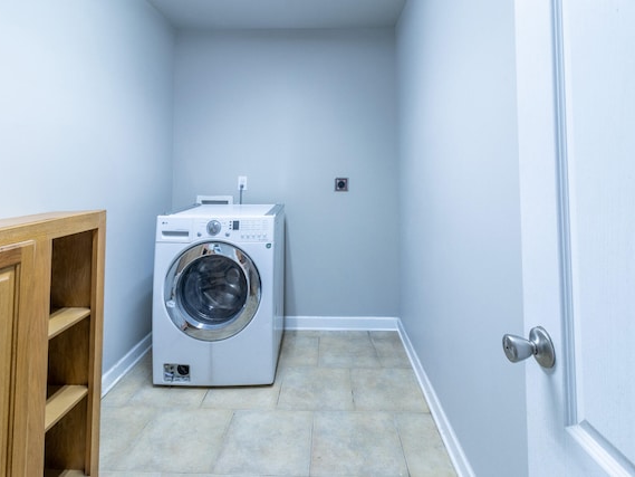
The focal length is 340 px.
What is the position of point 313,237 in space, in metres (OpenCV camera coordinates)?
(-0.04, -0.01, 2.80)

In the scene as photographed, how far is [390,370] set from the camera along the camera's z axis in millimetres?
2146

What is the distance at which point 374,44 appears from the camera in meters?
2.71

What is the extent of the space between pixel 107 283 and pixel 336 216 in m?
1.64

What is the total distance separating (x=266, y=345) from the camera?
1938 mm

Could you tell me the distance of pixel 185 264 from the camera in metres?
1.91

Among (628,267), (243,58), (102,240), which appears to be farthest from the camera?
(243,58)

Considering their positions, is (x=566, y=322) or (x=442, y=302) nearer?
(x=566, y=322)

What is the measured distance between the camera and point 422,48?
1893 mm

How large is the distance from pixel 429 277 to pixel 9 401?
167 cm

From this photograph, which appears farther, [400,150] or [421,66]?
[400,150]

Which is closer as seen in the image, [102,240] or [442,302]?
[102,240]

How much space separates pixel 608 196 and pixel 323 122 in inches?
98.8

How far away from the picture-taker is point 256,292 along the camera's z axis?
1923mm

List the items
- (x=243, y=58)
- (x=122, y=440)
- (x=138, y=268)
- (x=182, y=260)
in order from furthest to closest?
(x=243, y=58) → (x=138, y=268) → (x=182, y=260) → (x=122, y=440)

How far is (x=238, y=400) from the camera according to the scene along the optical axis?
185 cm

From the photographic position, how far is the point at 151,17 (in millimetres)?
2365

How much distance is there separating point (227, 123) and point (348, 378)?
2099 millimetres

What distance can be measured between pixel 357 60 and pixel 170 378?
2604 millimetres

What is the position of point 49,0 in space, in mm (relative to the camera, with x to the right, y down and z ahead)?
(-1137, -1010, 1470)

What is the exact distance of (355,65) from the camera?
2718 millimetres

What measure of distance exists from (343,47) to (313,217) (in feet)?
4.48

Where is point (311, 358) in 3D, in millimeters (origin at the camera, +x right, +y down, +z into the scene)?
(-37, 808, 2317)
